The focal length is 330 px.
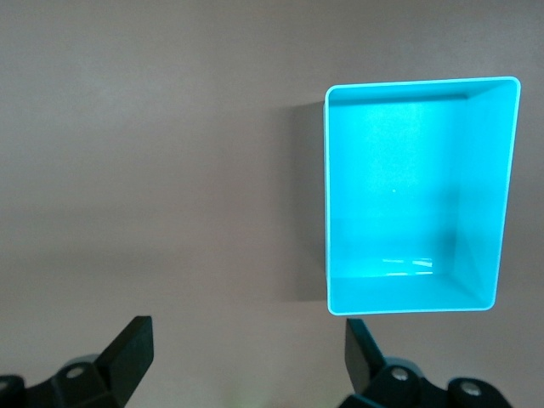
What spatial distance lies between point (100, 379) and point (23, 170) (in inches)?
22.98

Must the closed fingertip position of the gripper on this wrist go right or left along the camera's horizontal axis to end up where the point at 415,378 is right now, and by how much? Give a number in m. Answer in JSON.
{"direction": "right", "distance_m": 0.055}

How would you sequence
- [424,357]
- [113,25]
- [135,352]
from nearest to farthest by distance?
[135,352] < [113,25] < [424,357]

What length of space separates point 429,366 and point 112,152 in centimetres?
68.3

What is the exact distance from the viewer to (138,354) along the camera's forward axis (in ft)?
0.438

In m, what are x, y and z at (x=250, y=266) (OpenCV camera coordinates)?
(-0.041, 0.107, 0.575)

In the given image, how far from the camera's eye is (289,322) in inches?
23.57

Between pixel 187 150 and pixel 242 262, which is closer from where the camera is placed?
pixel 187 150

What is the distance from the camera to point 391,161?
52.8 cm

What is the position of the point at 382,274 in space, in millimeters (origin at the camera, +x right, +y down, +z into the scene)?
(188, 122, 573)

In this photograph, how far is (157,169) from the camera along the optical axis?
541 millimetres

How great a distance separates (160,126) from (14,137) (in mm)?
246

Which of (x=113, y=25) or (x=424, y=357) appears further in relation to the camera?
(x=424, y=357)

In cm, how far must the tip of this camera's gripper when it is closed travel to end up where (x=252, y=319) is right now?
46.1

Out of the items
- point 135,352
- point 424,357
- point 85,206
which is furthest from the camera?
point 424,357

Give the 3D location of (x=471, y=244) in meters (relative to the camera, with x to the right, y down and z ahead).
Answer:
(0.309, 0.061, 0.512)

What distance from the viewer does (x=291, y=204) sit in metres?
0.548

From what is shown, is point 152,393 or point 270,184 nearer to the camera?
point 270,184

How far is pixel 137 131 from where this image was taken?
52.8 centimetres

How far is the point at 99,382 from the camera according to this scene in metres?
0.103

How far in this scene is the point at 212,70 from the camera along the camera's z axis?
504 mm

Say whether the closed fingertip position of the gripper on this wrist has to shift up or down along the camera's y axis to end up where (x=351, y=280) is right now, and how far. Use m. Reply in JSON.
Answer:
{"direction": "down", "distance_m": 0.071}

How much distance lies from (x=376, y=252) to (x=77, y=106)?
0.547m

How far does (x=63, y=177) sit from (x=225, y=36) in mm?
353

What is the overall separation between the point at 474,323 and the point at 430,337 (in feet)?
0.268

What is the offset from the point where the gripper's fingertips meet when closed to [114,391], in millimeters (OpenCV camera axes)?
(-45, 5, -50)

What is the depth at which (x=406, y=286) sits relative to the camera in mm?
538
